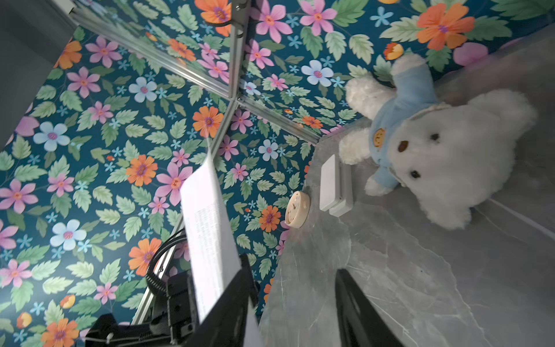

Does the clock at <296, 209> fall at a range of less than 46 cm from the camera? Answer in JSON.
{"estimate": false}
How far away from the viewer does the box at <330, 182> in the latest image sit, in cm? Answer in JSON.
{"estimate_cm": 49.9}
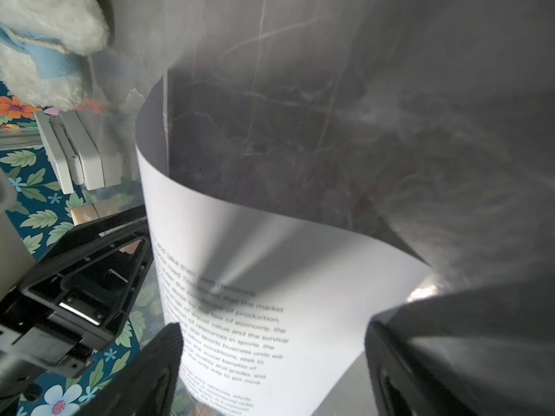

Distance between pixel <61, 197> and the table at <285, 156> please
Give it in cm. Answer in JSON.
{"estimate_cm": 84.8}
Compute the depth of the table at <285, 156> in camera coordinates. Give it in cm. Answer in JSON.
{"estimate_cm": 10.4}
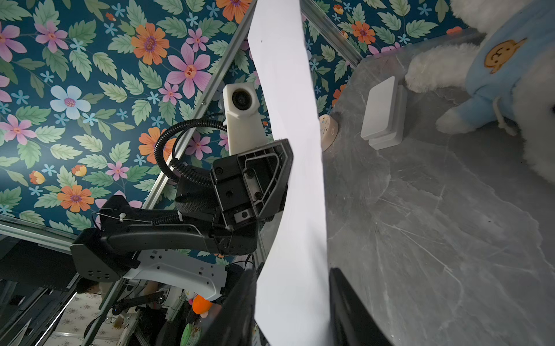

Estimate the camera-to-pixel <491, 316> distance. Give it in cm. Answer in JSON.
{"estimate_cm": 21.4}
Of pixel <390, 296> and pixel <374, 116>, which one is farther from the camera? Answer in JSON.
{"estimate": "pixel <374, 116>"}
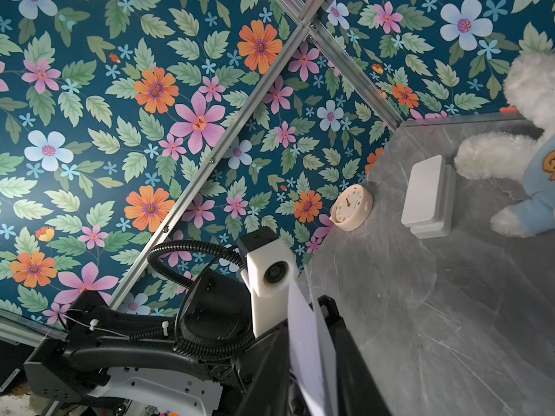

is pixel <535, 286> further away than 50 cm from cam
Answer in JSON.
{"estimate": false}
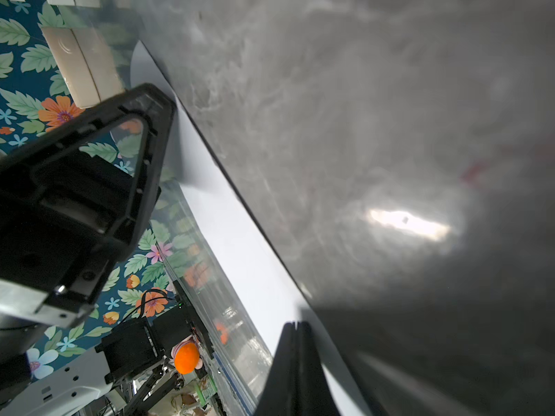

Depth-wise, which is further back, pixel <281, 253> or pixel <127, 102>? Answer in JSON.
{"estimate": "pixel <127, 102>"}
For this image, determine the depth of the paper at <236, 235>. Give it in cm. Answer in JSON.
{"estimate_cm": 12.0}
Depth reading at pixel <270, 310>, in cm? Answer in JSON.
{"estimate_cm": 11.8}
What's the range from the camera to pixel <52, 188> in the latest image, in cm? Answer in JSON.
{"estimate_cm": 12.0}
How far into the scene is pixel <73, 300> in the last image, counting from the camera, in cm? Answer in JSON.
{"estimate_cm": 12.5}
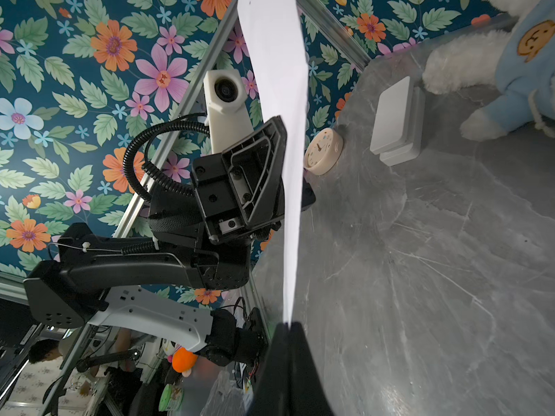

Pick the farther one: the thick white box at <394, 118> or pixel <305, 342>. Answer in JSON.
{"estimate": "thick white box at <394, 118>"}
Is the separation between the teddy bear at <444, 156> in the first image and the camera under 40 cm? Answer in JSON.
{"estimate": true}
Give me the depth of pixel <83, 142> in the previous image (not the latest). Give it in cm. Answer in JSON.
{"estimate_cm": 11.9}
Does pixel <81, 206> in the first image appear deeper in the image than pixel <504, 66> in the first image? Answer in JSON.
{"estimate": true}
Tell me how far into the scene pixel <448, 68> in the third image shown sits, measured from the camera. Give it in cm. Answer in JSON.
{"estimate_cm": 32.8}
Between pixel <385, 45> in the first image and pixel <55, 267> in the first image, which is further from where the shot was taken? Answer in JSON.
{"estimate": "pixel <55, 267> in the first image"}
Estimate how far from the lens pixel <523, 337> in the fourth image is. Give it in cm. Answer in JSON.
{"estimate_cm": 26.6}
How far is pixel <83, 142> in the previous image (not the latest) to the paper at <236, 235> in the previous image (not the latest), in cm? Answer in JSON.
{"estimate_cm": 8.6}
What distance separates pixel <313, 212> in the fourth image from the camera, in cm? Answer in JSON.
{"estimate_cm": 81.0}
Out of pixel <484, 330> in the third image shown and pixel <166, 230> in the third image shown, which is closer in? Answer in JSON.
{"estimate": "pixel <484, 330> in the third image shown"}
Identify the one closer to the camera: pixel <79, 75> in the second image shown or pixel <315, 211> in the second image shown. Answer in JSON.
{"estimate": "pixel <315, 211> in the second image shown"}
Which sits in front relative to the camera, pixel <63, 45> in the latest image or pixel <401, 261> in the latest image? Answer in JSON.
{"estimate": "pixel <401, 261> in the latest image"}
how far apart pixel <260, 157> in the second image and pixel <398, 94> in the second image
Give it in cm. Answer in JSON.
{"estimate_cm": 6.3}
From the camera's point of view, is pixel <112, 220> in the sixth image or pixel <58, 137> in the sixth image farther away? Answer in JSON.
{"estimate": "pixel <112, 220> in the sixth image"}
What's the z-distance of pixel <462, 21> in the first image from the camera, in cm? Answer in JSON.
{"estimate_cm": 29.1}
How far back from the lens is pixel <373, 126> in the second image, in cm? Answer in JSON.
{"estimate_cm": 7.7}
